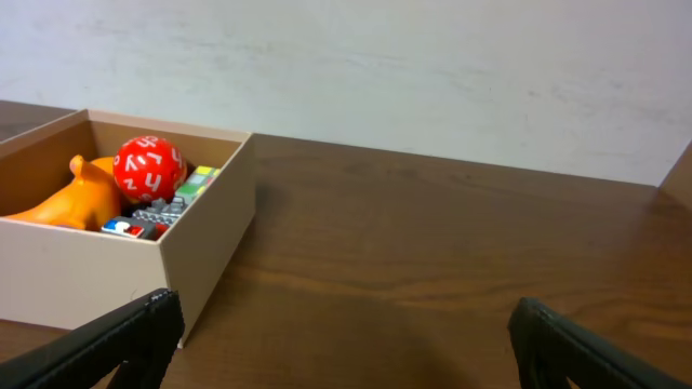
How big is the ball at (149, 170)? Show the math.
Actual span ≈ 5.9 cm
Edges: (149, 136), (149, 200)
Apparent span = 200 - 136 = 64 px
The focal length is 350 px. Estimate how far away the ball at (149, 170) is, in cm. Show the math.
Distance from the camera = focal length · actual span / apparent span = 350 · 5.9 / 64 = 32.3 cm
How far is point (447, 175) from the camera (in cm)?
56.7
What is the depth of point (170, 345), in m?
0.094
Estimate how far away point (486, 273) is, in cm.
37.2
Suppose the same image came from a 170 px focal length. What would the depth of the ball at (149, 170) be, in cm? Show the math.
Distance from the camera = focal length · actual span / apparent span = 170 · 5.9 / 64 = 15.7 cm
